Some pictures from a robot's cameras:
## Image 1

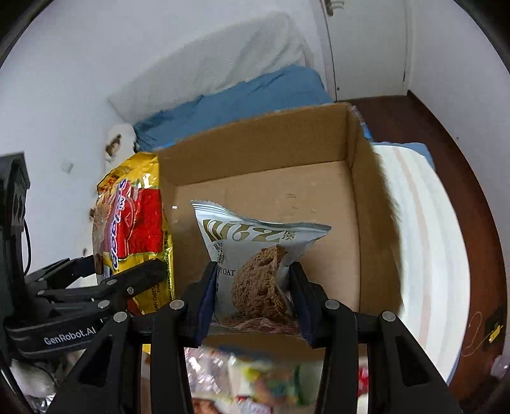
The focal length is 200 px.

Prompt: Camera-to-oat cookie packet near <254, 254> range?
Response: Approximately 10.6 centimetres

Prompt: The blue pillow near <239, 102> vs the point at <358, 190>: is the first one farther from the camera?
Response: Yep

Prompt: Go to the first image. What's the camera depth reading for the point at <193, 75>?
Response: Approximately 109.0 centimetres

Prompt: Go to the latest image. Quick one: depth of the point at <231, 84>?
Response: Approximately 118.1 centimetres

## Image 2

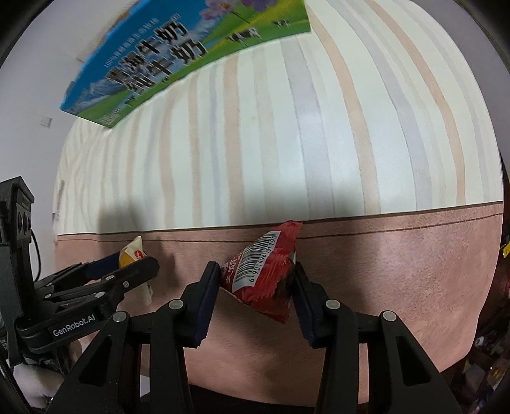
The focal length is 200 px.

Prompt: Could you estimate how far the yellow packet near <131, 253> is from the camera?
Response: Approximately 18.5 centimetres

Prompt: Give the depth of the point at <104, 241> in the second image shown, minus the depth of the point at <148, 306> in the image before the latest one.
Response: 12.6 centimetres

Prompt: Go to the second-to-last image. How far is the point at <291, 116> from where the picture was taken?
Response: Approximately 21.5 centimetres

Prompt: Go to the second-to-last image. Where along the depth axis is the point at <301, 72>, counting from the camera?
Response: Approximately 99.3 centimetres

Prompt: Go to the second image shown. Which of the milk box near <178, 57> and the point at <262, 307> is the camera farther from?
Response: The milk box near <178, 57>

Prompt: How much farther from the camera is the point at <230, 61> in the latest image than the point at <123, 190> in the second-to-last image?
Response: 4.2 centimetres

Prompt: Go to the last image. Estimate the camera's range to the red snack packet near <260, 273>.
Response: Approximately 9.0 centimetres

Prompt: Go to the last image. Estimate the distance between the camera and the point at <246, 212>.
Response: Approximately 16.3 centimetres

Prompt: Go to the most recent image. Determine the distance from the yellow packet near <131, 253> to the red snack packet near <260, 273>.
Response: Approximately 16.9 centimetres

